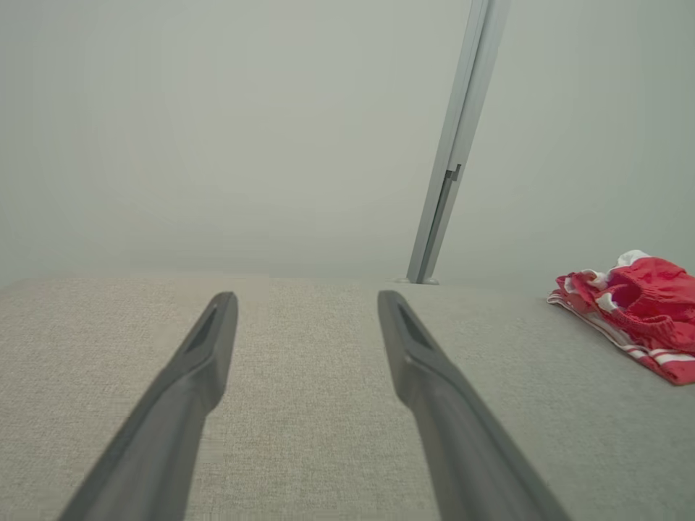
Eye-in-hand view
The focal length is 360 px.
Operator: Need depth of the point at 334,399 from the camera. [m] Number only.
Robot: 0.26
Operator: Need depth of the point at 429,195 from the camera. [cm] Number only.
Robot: 74
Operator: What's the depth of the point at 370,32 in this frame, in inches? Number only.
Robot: 24
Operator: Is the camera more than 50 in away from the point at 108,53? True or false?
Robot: False.
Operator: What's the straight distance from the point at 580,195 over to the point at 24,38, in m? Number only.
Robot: 1.06
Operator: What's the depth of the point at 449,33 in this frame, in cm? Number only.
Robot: 64
